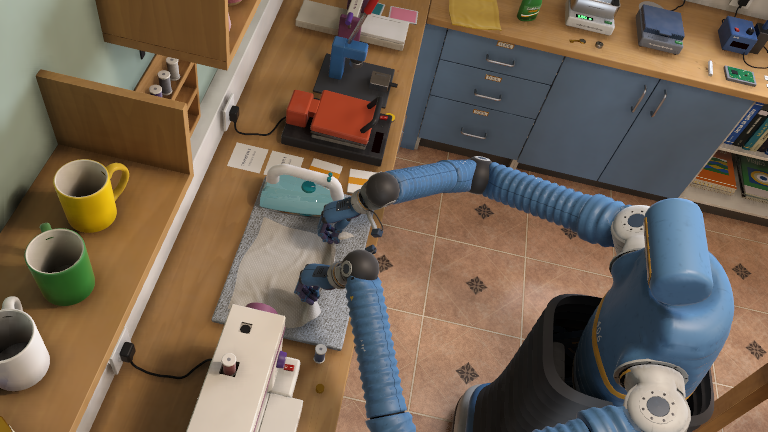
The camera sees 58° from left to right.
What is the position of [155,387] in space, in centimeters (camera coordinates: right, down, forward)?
(-54.1, 40.6, 162.4)

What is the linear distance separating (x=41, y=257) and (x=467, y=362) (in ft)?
6.264

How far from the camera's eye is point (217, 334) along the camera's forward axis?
1728 mm

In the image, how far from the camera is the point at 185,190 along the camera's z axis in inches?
47.41

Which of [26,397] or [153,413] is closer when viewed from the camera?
[26,397]

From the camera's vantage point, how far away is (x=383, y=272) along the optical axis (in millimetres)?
2846

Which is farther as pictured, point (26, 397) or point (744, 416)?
point (744, 416)

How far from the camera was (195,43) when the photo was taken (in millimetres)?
1260

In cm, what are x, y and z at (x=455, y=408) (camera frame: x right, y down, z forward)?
(25.9, 69.8, 248.9)

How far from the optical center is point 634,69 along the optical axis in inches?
105.31

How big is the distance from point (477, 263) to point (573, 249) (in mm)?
468

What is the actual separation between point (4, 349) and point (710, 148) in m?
2.821

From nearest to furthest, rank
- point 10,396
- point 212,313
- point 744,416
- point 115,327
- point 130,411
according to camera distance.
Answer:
point 10,396
point 115,327
point 130,411
point 212,313
point 744,416

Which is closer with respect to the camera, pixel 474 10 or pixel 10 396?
pixel 10 396

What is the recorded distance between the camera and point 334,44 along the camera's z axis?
2.223 meters

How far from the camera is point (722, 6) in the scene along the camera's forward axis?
298.7cm

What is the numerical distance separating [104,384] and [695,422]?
140.3 centimetres

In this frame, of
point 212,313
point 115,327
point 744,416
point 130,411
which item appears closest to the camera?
point 115,327

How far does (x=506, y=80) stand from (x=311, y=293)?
1522 millimetres

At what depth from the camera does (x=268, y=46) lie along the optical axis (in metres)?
2.408

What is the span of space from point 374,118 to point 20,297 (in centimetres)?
121.9

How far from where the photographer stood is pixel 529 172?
3320 mm

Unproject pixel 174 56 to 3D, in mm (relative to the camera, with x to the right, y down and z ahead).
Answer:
(-395, -301, 1294)
